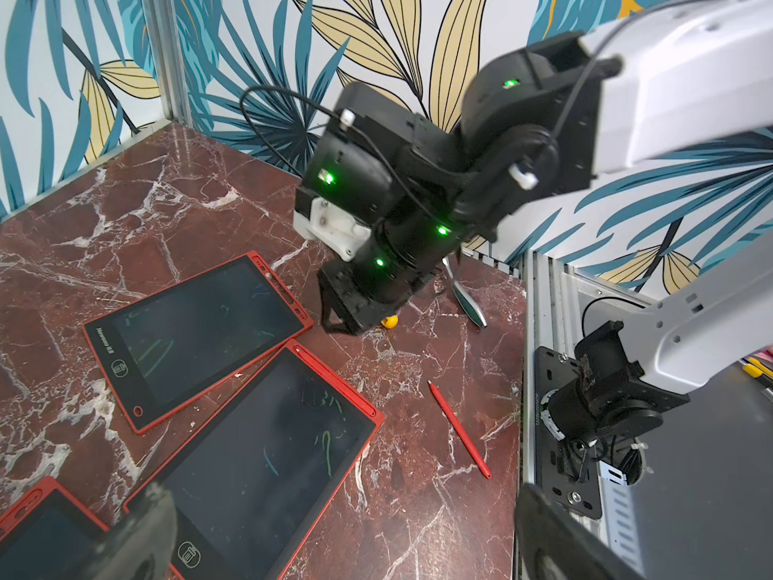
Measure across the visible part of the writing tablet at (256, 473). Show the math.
True size: about 14.3 cm
Edges: (206, 421), (311, 529)
Size in pixels = sqrt((311 - 206)^2 + (529 - 421)^2) = 151 px
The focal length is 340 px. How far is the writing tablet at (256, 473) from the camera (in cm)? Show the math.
Distance from the camera = focal length * true size / size in pixels = 340 * 14.3 / 151 = 32.2 cm
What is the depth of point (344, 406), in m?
0.394
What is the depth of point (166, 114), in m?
0.678
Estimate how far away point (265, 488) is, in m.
0.331
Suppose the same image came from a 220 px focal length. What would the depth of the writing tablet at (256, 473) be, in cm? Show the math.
Distance from the camera = focal length * true size / size in pixels = 220 * 14.3 / 151 = 20.8 cm
